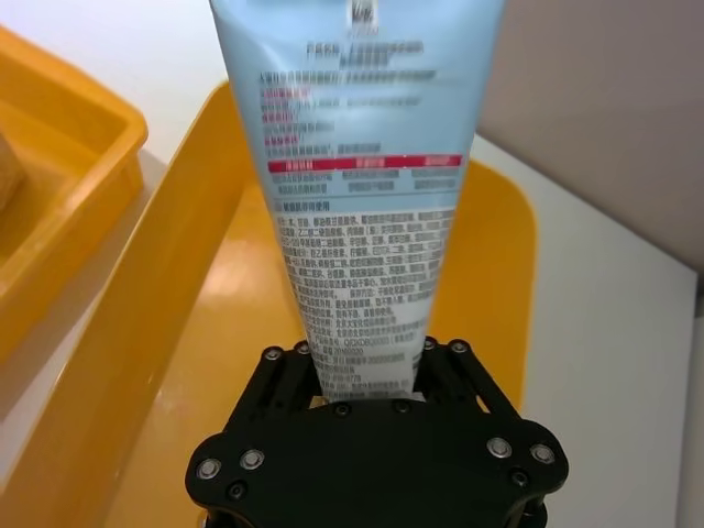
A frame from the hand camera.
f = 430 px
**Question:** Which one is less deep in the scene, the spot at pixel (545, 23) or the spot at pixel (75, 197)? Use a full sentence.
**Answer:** Of the spot at pixel (545, 23) and the spot at pixel (75, 197), the shallower in depth is the spot at pixel (75, 197).

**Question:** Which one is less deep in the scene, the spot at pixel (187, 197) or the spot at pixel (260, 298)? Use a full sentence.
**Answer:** Of the spot at pixel (187, 197) and the spot at pixel (260, 298), the shallower in depth is the spot at pixel (187, 197).

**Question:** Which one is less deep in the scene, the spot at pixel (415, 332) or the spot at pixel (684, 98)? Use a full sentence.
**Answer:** Of the spot at pixel (415, 332) and the spot at pixel (684, 98), the shallower in depth is the spot at pixel (415, 332).

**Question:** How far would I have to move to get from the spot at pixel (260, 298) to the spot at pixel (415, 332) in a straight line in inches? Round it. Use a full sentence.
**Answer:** distance from the spot at pixel (260, 298) to the spot at pixel (415, 332) is roughly 8 inches

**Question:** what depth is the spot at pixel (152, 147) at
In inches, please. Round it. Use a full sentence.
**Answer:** The spot at pixel (152, 147) is at a depth of 12 inches.

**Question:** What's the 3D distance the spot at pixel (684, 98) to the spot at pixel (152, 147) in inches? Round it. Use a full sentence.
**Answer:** distance from the spot at pixel (684, 98) to the spot at pixel (152, 147) is roughly 15 inches

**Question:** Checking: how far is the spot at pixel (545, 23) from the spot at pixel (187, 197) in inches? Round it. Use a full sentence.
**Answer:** The segment joining the spot at pixel (545, 23) and the spot at pixel (187, 197) has a length of 11 inches.

